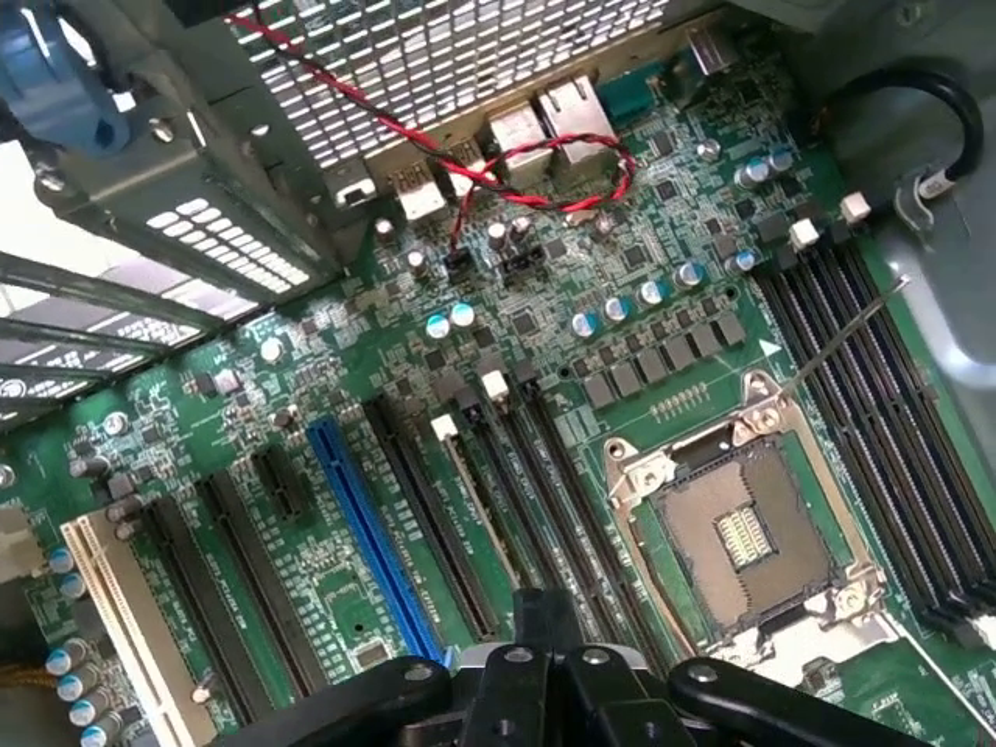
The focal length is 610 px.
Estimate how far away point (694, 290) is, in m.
0.220
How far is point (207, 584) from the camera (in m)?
0.207
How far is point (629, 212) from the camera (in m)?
0.220
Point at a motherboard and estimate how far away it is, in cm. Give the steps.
Position in the image: (319, 497)
Opposite edges: (131, 715), (925, 348)
Apparent size = √((925 - 131)² + (715 - 348)²) = 875 px
Real size ≈ 31.0 cm
Depth = focal length × real size / apparent size = 610 × 31.0 / 875 = 21.6 cm
